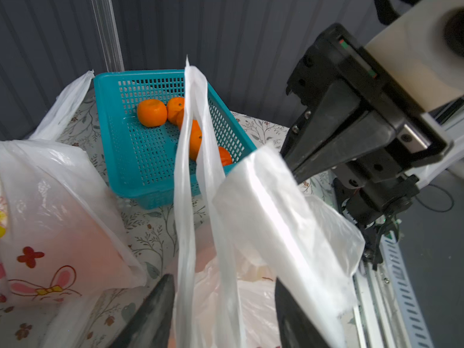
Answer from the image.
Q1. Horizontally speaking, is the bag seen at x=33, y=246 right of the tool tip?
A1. No.

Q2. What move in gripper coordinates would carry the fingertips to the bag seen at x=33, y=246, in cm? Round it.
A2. Left 21 cm, down 8 cm, forward 10 cm.

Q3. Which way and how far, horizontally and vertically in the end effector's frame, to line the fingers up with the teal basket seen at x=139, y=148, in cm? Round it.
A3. Left 20 cm, down 9 cm.

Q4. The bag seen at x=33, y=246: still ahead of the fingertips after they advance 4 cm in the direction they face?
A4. Yes.

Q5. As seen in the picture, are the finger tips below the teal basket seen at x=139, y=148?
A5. Yes.

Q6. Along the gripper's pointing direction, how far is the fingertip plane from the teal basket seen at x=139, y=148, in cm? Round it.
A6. 39 cm.

